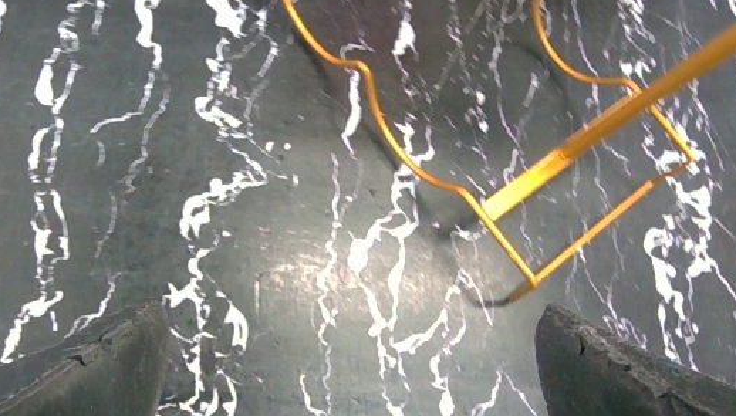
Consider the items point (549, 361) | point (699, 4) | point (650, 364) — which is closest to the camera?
point (650, 364)

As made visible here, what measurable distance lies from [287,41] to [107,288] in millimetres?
202

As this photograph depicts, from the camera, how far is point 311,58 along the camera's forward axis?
429 mm

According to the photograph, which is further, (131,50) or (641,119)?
(641,119)

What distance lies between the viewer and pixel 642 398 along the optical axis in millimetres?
92

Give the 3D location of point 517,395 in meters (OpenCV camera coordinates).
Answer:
(0.097, 0.122, 0.394)

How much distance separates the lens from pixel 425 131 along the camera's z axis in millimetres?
431

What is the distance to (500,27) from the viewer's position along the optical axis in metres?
0.46

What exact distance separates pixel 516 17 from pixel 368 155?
162mm

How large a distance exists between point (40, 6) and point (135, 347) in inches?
14.23

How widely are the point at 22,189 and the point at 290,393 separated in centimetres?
20.6

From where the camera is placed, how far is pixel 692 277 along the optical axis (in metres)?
0.44

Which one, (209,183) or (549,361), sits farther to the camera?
(209,183)

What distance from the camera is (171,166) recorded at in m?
0.39

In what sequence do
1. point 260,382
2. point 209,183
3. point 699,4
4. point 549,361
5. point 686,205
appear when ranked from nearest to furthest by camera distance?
point 549,361
point 260,382
point 209,183
point 686,205
point 699,4

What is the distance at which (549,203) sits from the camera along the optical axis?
0.43 m

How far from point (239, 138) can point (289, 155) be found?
0.03 m

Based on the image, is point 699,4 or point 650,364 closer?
point 650,364

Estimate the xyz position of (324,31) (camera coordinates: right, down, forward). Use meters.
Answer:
(-0.030, -0.123, 0.436)

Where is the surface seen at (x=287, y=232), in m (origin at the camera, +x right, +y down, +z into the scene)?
(-0.052, 0.016, 0.394)

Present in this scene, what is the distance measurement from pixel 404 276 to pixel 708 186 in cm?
24.7

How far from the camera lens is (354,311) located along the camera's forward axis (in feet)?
1.27

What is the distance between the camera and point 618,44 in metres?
0.48
